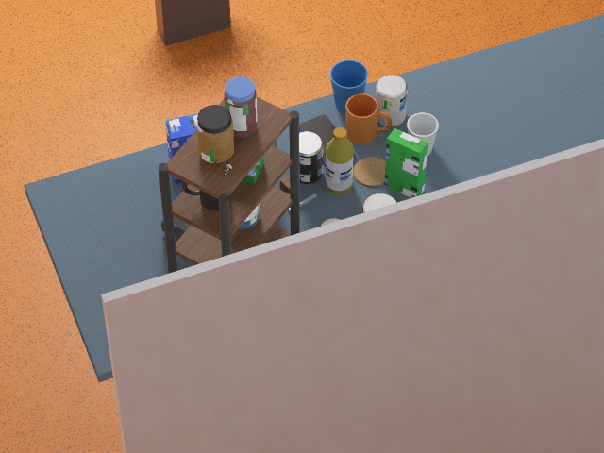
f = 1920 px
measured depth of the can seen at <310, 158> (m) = 4.40
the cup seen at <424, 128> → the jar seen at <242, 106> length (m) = 0.74
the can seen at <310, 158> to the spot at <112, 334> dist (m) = 0.93
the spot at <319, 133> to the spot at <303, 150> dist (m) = 0.18
